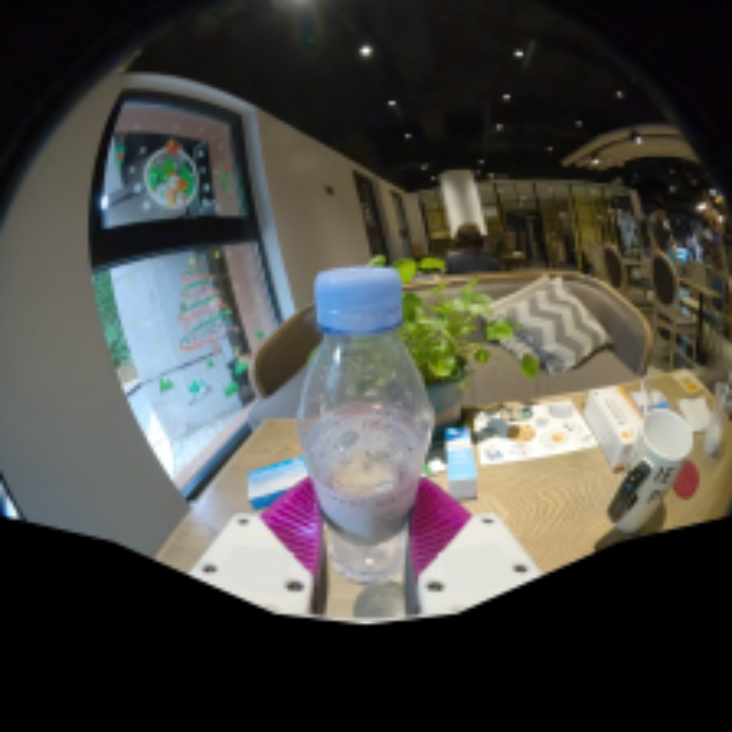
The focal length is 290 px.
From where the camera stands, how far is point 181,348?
40.90 inches

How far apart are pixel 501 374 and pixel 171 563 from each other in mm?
1191

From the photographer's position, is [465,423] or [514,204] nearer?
[465,423]

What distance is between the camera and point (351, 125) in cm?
233.5

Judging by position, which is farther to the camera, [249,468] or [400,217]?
[400,217]

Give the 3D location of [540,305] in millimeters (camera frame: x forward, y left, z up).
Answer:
(1071, -761, 259)

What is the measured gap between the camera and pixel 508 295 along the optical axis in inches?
50.37

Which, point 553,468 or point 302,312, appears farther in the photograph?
point 302,312

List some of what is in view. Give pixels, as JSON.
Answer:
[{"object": "water bottle", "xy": [364, 410]}]

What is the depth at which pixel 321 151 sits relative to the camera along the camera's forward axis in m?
2.254

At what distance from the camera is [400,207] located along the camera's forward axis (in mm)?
5164

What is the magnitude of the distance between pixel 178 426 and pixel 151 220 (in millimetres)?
893

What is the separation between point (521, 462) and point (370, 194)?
4358 millimetres

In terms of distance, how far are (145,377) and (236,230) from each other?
978mm

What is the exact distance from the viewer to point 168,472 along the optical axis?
88.2cm

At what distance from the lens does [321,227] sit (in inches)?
87.06

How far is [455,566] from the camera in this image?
0.069 meters

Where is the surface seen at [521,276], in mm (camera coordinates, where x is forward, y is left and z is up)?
(1270, -791, 455)
